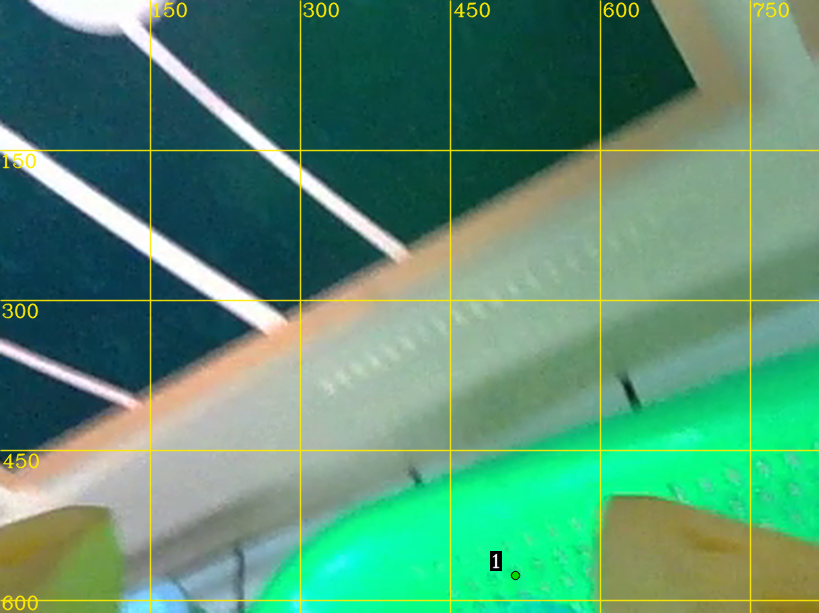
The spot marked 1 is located 18.2 centimetres from the end effector's fingertips.
